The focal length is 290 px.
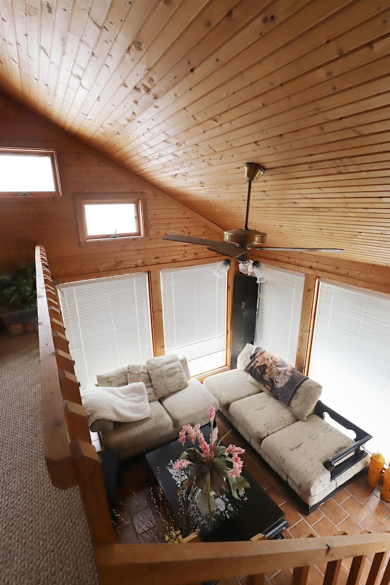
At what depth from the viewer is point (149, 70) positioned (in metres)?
1.59

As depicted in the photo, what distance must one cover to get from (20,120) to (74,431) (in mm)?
3680

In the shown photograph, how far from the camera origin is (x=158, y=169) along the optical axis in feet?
10.9

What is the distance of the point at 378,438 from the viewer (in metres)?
3.62

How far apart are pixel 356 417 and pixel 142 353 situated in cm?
321

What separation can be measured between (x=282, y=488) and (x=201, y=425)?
1.16 meters

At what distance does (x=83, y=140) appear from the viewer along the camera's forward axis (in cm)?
346

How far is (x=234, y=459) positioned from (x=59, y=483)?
2153 millimetres

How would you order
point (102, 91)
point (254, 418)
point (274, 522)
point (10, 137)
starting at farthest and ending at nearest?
point (254, 418)
point (10, 137)
point (274, 522)
point (102, 91)

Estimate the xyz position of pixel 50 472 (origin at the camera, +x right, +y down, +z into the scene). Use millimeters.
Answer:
(-261, 324, 524)

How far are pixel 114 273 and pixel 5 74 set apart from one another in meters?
2.38

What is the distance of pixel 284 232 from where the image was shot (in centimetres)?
362

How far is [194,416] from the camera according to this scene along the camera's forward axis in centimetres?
382

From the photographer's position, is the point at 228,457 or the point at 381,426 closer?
the point at 228,457

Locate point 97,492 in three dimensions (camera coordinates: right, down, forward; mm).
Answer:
(-189, 387, 563)

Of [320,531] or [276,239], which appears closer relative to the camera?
[320,531]

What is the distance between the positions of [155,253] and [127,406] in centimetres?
220

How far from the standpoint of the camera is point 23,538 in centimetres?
103

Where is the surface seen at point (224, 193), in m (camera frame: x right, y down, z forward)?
(0.33, -1.10, 3.24)

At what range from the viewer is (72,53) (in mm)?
1669

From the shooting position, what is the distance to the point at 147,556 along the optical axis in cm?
63

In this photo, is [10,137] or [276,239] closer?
[10,137]

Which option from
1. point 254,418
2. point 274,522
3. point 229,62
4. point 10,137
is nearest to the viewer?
point 229,62
